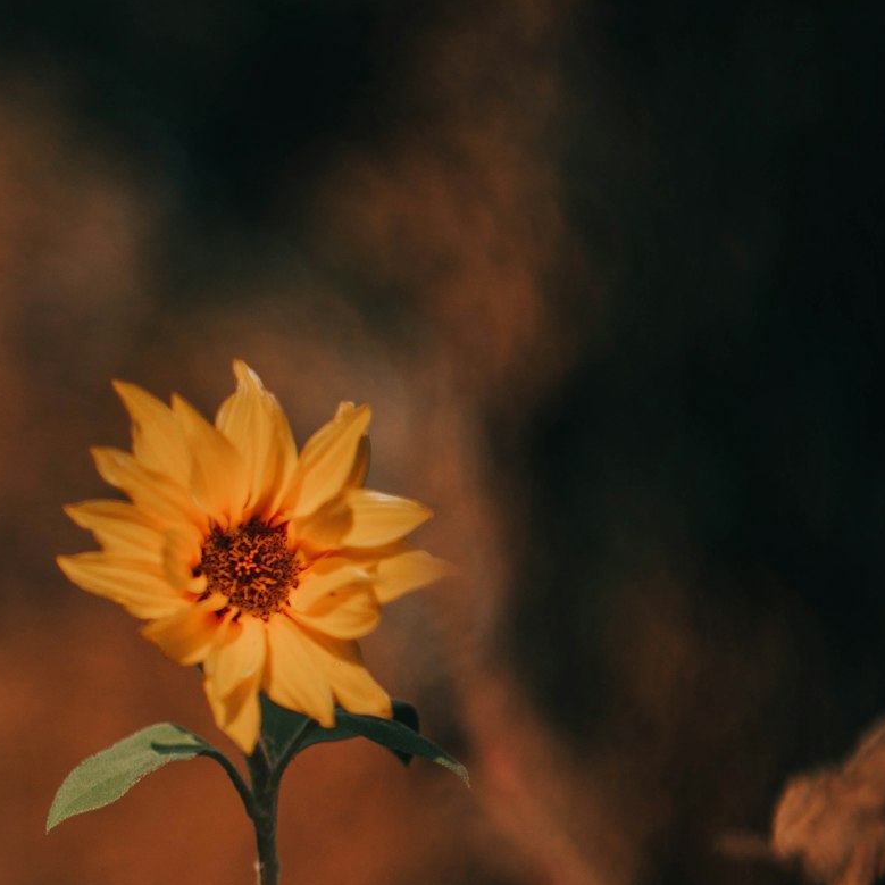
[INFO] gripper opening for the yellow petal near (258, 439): 1.3 cm
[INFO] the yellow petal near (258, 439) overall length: 3.4 cm
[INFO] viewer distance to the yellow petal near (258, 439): 51.3 cm
